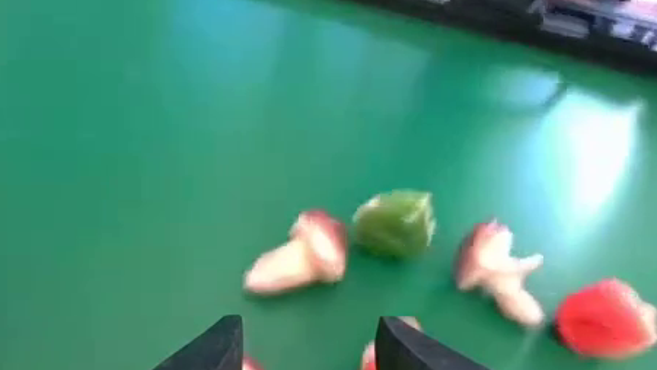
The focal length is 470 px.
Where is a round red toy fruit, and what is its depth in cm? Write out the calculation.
Position in the image: (608, 322)
Edges: (593, 284), (622, 357)
Size in pixels = √((622 − 593)² + (357 − 284)²) = 79 px
True size ≈ 2.6 cm
Depth = focal length × true size ÷ size in pixels = 470 × 2.6 ÷ 79 = 15.5 cm
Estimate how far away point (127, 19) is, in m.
0.285
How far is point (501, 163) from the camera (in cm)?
23.3
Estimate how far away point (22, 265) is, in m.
0.162
